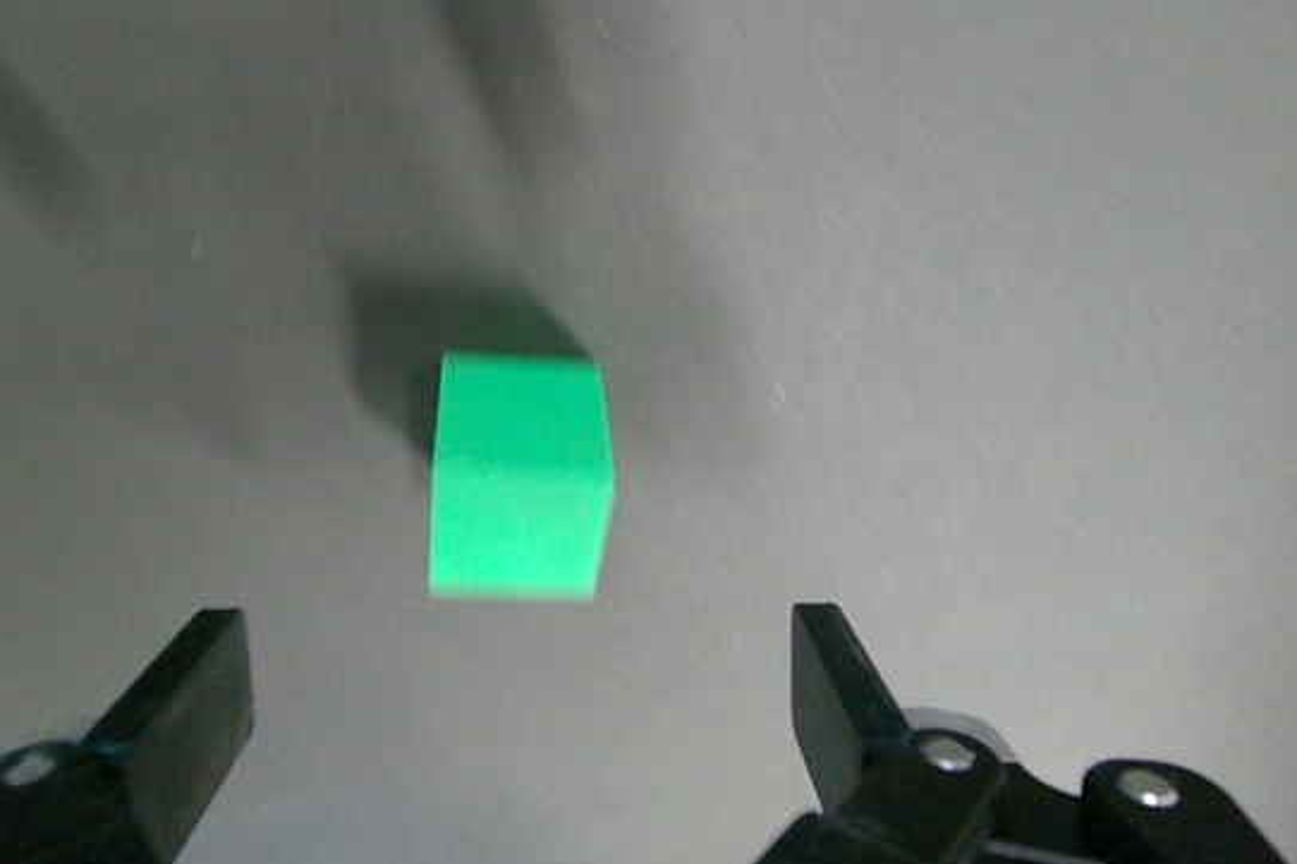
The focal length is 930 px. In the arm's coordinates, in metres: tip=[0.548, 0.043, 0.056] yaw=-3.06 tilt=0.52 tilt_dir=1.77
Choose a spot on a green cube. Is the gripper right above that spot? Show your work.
Green cube: at (522, 475)
Spot straight below the gripper: (520, 540)
Gap right in the image ≈ 0.001 m
Gap up in the image ≈ 0.017 m
Image right, in the arm's axes = (cos(yaw), sin(yaw)) = (cos(-3.06), sin(-3.06)) = (-0.997, -0.082)
Image up, in the arm's axes = (-sin(yaw), cos(yaw)) = (0.082, -0.997)
Move = gap right × image right + gap up × image up = 0.001 × (-0.997, -0.082) + 0.017 × (0.082, -0.997) = (0.000, -0.017) m
Goal = tip + move = (0.548, 0.043) + (0.000, -0.017) = (0.548, 0.026) m
Length of the move = √(0.000² + (-0.017)²) = 0.017 m
Lined up (within 0.02 m)? 0.017 < 0.02, so yes
